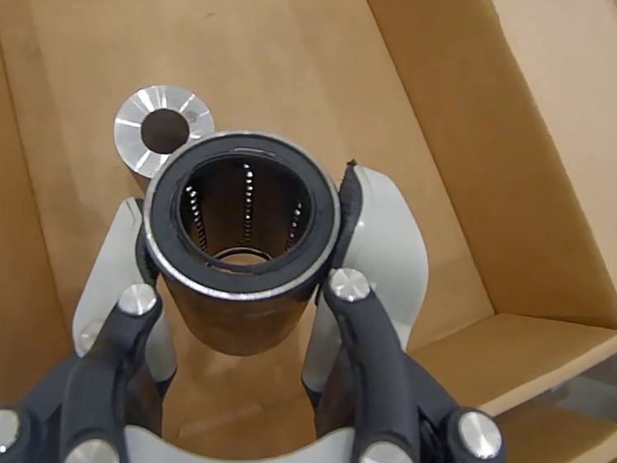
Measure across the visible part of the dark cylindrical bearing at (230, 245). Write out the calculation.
Real size ≈ 5.0 cm
Edges: (166, 281), (335, 189)
Size in pixels = √((335 − 166)² + (281 − 189)²) = 192 px
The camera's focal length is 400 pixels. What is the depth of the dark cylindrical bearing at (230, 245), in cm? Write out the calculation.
Depth = focal length × real size ÷ size in pixels = 400 × 5.0 ÷ 192 = 10.4 cm
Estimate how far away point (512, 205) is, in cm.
17.1
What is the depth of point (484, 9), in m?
0.158
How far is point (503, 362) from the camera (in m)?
0.146
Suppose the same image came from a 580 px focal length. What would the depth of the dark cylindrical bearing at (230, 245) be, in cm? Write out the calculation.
Depth = focal length × real size ÷ size in pixels = 580 × 5.0 ÷ 192 = 15.1 cm
